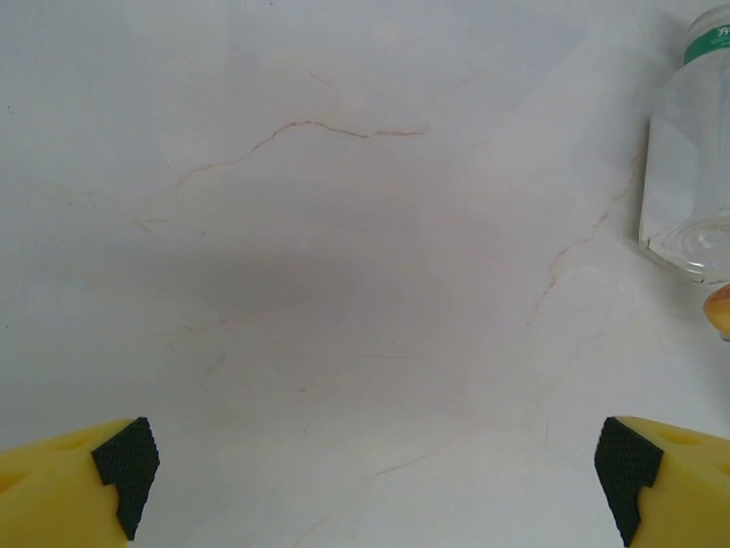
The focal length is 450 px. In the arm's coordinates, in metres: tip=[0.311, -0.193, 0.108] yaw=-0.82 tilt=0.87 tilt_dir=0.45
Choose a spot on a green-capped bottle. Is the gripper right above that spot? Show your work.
Green-capped bottle: at (690, 160)
Going straight down, the gripper lands at: (296, 443)
Offset right in the image: about 0.202 m
Offset up in the image: about 0.141 m
Image right, in the arm's axes = (cos(yaw), sin(yaw)) = (cos(-0.82), sin(-0.82)) = (0.682, -0.731)
Image up, in the arm's axes = (-sin(yaw), cos(yaw)) = (0.731, 0.682)
Move = offset right * image right + offset up * image up = 0.202 * (0.682, -0.731) + 0.141 * (0.731, 0.682) = (0.241, -0.052) m
New position = tip + move = (0.311, -0.193) + (0.241, -0.052) = (0.552, -0.245) m
Length of the move = sqrt(0.241^2 + (-0.052)^2) = 0.247 m
Lined up (within 0.02 m)? 0.247 >= 0.02, so no
